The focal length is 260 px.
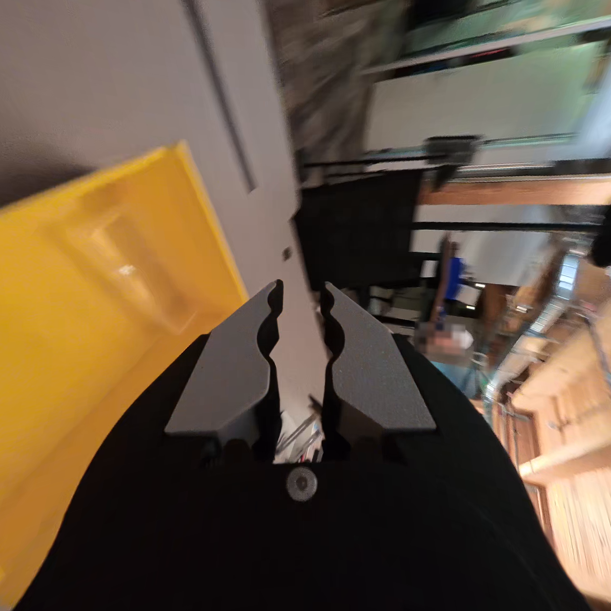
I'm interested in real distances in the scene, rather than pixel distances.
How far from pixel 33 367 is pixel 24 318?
0.145ft

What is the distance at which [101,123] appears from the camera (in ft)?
0.793

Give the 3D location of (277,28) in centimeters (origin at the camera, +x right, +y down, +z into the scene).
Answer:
(-16.7, -166.2, 153.7)

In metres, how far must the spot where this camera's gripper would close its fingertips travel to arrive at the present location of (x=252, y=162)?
0.391

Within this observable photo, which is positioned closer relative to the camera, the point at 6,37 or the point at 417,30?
the point at 6,37

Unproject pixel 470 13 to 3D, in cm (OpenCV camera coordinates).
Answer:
(234.9, -416.5, 365.7)

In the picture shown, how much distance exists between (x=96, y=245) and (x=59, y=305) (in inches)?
2.54

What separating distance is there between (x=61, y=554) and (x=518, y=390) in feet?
21.600

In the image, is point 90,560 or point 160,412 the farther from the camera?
point 160,412

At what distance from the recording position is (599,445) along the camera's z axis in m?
2.790

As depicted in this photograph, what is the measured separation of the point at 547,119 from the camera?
292.5 cm

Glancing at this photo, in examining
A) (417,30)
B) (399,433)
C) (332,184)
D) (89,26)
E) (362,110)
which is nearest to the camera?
(399,433)

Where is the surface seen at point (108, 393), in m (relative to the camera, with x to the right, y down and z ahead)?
(-0.217, 0.097, 0.283)

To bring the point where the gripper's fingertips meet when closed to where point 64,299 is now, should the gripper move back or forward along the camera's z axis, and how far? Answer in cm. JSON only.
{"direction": "forward", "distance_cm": 8.2}

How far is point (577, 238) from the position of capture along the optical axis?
2724 millimetres

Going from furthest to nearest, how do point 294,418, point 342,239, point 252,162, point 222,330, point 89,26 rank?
point 294,418, point 342,239, point 252,162, point 89,26, point 222,330

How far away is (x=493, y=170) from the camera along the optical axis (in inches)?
143.73

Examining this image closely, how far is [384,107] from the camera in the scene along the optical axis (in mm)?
3595

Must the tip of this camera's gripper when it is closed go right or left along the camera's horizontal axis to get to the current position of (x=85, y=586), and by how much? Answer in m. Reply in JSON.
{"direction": "left", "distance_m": 0.032}

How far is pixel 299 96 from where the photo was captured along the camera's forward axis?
6.203ft

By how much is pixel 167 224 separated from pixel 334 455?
96.8 centimetres

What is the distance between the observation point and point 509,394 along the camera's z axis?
4.879 m

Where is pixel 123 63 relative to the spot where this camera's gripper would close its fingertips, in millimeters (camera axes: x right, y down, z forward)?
(-175, -222, 96)

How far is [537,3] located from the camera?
10.363ft

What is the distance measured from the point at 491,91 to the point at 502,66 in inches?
9.64

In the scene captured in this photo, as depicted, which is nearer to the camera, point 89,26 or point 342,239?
point 89,26

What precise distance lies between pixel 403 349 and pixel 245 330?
0.057 m
